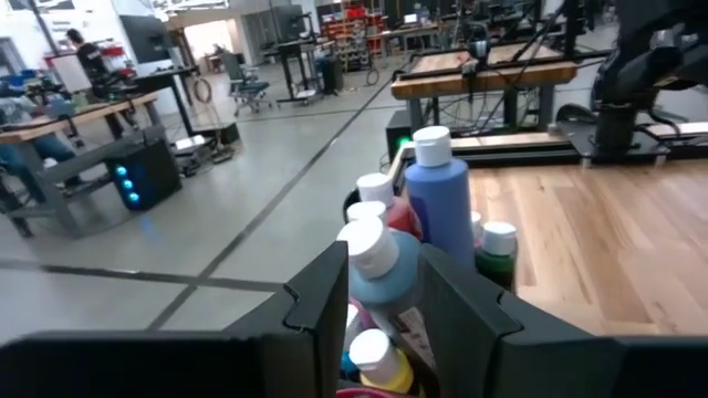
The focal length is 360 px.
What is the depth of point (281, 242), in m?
2.26
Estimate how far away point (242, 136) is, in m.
4.86
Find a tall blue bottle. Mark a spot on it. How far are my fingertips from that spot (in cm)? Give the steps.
Where the fingertips would meet: at (389, 264), depth ≈ 11.0 cm
Tall blue bottle: at (436, 177), depth ≈ 27.0 cm
Forward = object depth − fingertip depth = 27.0 − 11.0 = 16.0 cm
Right of the fingertips ≈ 5.0 cm
Down from the fingertips ≈ -3.8 cm
Total distance = √(forward² + right² + down²) = √(16.0² + 5.0² + (-3.8)²) = 17.2 cm
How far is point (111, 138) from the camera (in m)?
3.46
